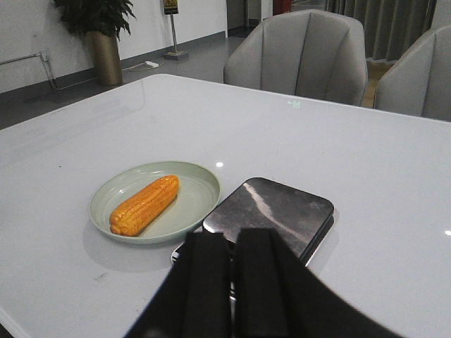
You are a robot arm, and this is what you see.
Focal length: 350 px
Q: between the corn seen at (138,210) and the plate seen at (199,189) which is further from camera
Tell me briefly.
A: I think the plate.
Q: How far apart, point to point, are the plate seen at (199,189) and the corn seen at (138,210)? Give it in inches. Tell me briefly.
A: Looks like 4.8 in.
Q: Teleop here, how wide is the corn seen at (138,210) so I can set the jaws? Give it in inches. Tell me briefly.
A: Approximately 1.7 in.
